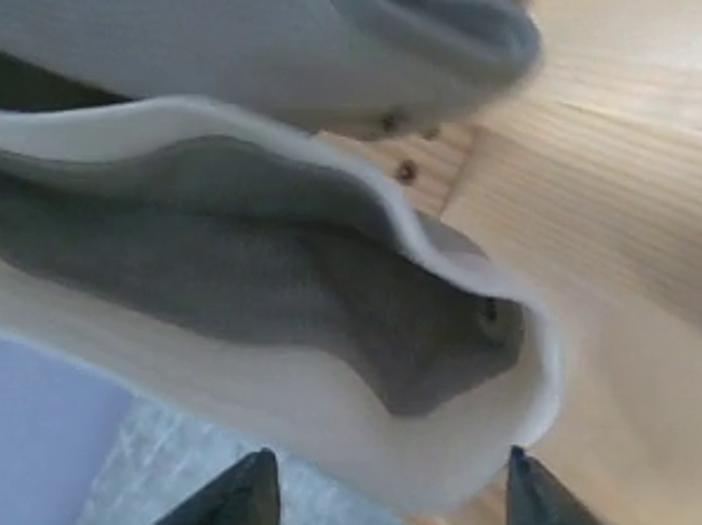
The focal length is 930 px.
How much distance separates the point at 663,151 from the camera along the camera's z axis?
1.070ft

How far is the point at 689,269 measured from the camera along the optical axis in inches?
11.73

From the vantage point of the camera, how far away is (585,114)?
369 mm

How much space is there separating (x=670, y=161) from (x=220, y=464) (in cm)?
33.5

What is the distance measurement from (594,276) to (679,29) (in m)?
0.096

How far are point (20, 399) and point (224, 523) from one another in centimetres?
64.8

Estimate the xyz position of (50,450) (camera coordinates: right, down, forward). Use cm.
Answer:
(-23.5, 14.9, 73.2)

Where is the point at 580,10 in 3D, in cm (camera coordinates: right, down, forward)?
(9.7, -10.5, 39.4)

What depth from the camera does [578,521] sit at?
10.9cm

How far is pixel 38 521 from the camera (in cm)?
75.1

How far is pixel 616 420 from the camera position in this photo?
0.302 m

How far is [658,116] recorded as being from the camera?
1.097ft

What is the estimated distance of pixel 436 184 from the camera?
0.426 m

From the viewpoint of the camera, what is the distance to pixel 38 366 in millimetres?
708

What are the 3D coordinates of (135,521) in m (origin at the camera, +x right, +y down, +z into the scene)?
(-0.148, 0.178, 0.633)
